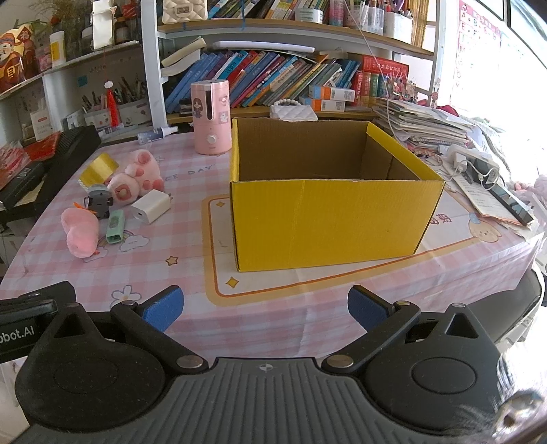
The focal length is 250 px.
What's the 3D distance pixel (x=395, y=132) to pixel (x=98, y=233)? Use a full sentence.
From pixel (x=395, y=132) to pixel (x=98, y=233) it is 73.9 cm.
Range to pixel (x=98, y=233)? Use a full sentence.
Looking through the camera, pixel (x=98, y=233) is about 33.8 cm away.
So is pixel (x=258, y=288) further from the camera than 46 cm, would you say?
No.
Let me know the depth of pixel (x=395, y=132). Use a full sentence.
Along the camera's viewing axis, pixel (x=395, y=132) is 61.7 cm out.
